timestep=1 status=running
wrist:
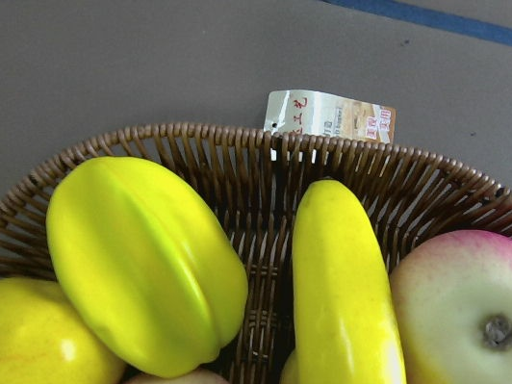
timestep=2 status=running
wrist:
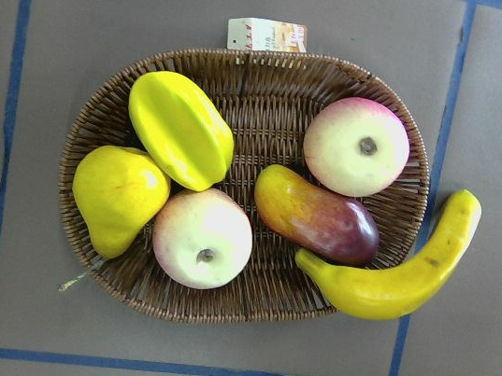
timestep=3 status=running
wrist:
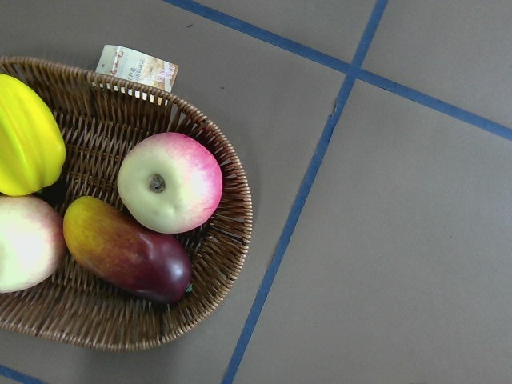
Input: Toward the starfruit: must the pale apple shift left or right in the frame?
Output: left
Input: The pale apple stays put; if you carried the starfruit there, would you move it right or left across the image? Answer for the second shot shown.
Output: right
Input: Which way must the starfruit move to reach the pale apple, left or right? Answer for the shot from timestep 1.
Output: right
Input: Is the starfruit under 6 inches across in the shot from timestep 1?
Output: yes
